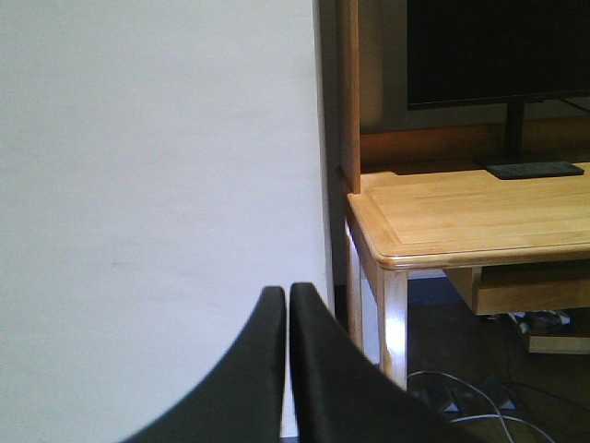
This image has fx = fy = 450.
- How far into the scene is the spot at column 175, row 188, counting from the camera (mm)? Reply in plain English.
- The depth at the spot at column 175, row 188 is 922 mm.
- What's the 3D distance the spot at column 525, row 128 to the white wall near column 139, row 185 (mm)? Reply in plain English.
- Between the spot at column 525, row 128 and the white wall near column 139, row 185, the distance is 911 mm.
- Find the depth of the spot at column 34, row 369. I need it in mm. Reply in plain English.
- Relative to the camera, the spot at column 34, row 369 sits at a depth of 1061 mm.
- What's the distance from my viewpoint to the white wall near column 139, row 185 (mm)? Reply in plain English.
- The depth at the white wall near column 139, row 185 is 917 mm.
